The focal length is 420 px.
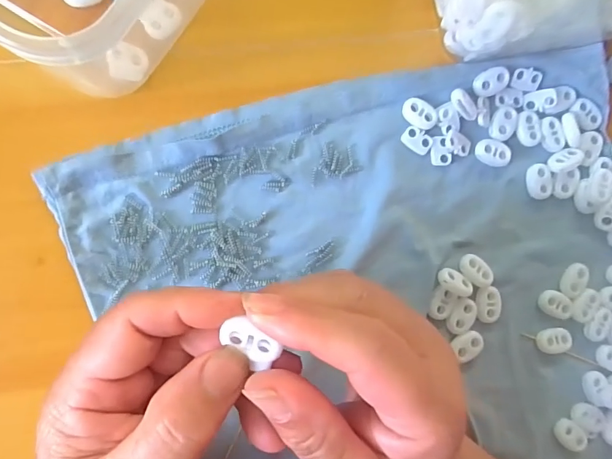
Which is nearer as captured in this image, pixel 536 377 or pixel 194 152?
pixel 194 152

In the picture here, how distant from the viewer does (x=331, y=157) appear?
25.4 centimetres

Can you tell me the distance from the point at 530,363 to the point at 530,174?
0.118 m

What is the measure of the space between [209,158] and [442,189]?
0.143m

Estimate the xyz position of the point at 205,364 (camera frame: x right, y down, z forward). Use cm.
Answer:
(-3.4, 4.6, 14.1)

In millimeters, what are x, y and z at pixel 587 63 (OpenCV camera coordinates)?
(175, -104, 276)

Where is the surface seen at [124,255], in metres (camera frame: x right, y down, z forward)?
(-0.102, 0.015, 0.230)

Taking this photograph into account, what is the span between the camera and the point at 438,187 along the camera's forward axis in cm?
26.8

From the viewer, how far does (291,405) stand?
5.31 inches

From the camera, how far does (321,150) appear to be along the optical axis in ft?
0.831

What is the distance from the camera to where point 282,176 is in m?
0.248

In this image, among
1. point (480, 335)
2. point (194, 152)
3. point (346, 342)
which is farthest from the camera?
point (480, 335)

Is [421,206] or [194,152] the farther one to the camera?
[421,206]

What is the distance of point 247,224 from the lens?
9.52 inches

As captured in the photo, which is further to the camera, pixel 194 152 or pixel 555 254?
pixel 555 254

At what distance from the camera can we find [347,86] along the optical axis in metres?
0.255

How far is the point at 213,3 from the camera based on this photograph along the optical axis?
239mm

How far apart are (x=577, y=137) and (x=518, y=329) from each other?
12.8 cm

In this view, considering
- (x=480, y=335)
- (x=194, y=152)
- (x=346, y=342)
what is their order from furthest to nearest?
(x=480, y=335), (x=194, y=152), (x=346, y=342)

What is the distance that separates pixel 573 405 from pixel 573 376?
0.018 meters

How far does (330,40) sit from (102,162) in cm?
15.6

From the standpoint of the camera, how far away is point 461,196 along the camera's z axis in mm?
270

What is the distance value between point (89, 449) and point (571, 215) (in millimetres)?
294
